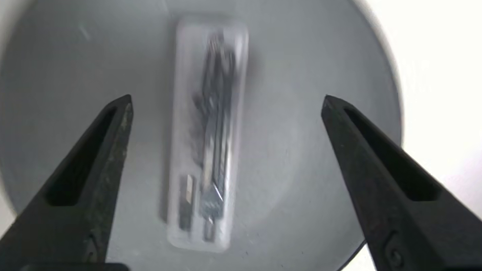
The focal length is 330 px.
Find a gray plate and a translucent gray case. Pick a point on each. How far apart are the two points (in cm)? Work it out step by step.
Gray plate: at (78, 56), depth ≈ 19.1 cm
Translucent gray case: at (206, 133), depth ≈ 19.1 cm
Gap across the image ≈ 8.7 cm
Depth gap = 19.1 - 19.1 = 0.0 cm
Straight-line distance = √(gap across the image² + depth gap²) = √(8.7² + 0.0²) = 8.7 cm
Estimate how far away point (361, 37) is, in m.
0.16
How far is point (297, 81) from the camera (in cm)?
17.9
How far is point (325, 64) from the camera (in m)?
0.17
